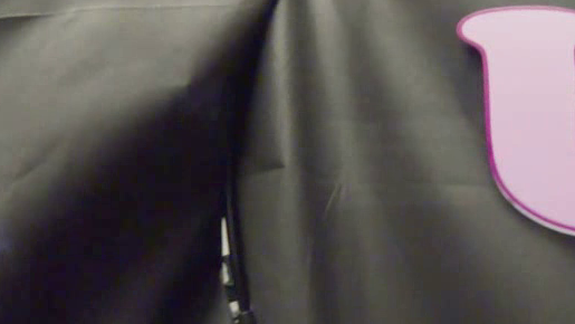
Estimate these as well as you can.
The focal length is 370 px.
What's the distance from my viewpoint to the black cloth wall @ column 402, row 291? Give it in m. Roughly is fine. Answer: Roughly 0.34 m from the viewpoint.
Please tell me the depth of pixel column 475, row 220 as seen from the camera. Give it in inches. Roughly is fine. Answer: Roughly 12 in.
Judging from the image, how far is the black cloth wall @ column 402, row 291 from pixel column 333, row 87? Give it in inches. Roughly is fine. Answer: Looks like 10 in.
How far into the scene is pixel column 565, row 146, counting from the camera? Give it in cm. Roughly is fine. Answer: Looks like 27 cm.
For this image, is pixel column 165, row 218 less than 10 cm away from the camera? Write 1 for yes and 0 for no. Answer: 0
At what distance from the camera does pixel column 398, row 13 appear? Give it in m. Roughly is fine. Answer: Depth: 0.39 m.
